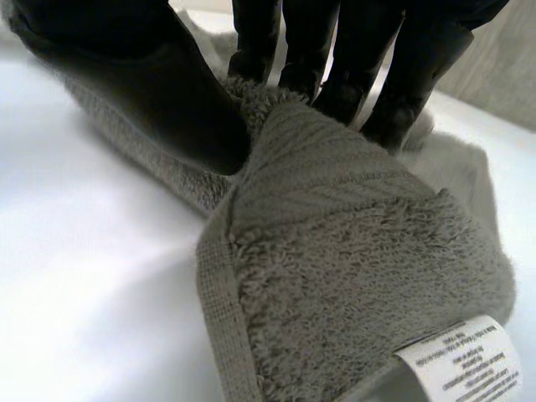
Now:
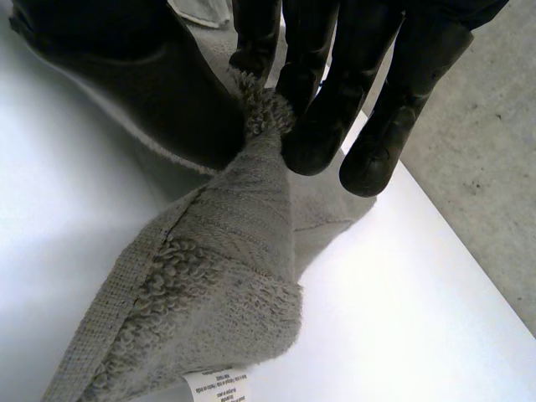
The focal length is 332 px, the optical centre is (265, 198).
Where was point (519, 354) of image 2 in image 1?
out of view
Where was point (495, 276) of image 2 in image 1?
out of view
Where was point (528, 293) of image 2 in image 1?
out of view
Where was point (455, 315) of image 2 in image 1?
out of view
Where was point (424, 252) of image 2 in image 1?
out of view
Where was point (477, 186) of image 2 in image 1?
out of view
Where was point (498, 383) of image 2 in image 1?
out of view
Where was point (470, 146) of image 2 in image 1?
out of view
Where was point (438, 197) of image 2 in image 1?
out of view
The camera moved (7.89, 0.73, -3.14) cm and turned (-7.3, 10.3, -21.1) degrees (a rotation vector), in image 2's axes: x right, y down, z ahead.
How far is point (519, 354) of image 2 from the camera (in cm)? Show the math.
Same point in image 1: out of view, so can't triangulate
Depth by eye ≈ 46.4 cm
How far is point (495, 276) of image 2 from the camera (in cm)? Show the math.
Same point in image 1: out of view, so can't triangulate
Depth by eye ≈ 56.0 cm
